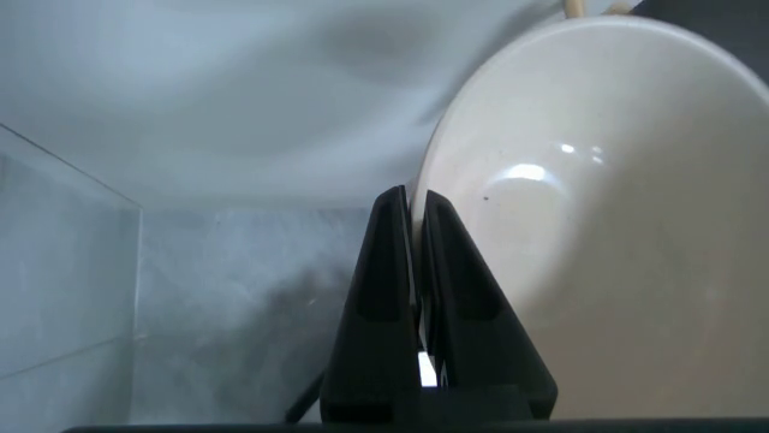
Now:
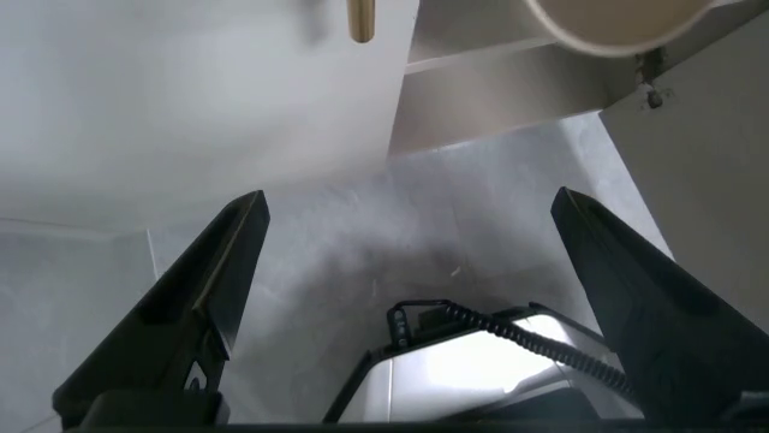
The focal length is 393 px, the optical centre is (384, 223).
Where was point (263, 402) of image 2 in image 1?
[214, 393]
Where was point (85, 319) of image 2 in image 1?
[89, 278]
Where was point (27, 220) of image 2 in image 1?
[93, 178]
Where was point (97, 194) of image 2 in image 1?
[173, 173]
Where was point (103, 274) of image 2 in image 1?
[108, 240]
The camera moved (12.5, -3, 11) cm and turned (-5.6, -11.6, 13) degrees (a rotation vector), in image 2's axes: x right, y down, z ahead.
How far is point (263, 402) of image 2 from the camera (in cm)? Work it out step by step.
Match in image 1: (214, 393)
Lens distortion: small
Corrected for the turn = (214, 393) rotated by (5.6, 11.6, -13) degrees = (340, 364)
Parallax in x = 340 - 263 = 77 px
Pixels from centre = 340 - 384 = -44 px
Depth = (focal length * move right - pixels from centre * move ahead) / parallax = (393 * 12.5 - (-44) * 11) / 77 = (4912.5 - (-484)) / 77 = 5396.5 / 77 = 70.1 cm
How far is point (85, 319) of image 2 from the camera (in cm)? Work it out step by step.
Match in image 1: (89, 278)
Lens distortion: small
Corrected for the turn = (89, 278) rotated by (5.6, 11.6, -13) degrees = (214, 284)
Parallax in x = 214 - 85 = 129 px
Pixels from centre = 214 - 384 = -170 px
Depth = (focal length * move right - pixels from centre * move ahead) / parallax = (393 * 12.5 - (-170) * 11) / 129 = (4912.5 - (-1870)) / 129 = 6782.5 / 129 = 52.6 cm
